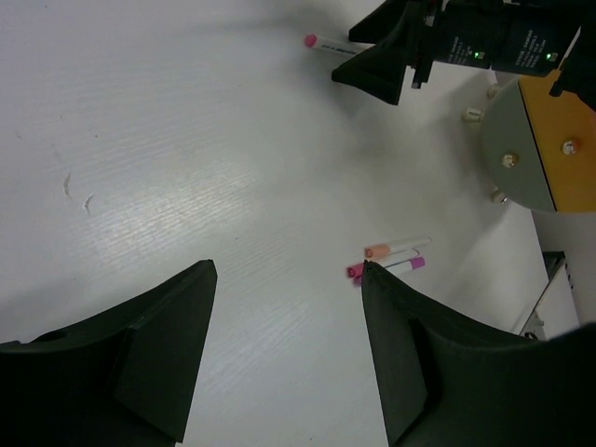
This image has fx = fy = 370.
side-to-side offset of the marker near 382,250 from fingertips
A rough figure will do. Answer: 103mm to the right
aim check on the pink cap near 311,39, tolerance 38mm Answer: No
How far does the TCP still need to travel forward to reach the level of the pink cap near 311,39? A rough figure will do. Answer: 319mm
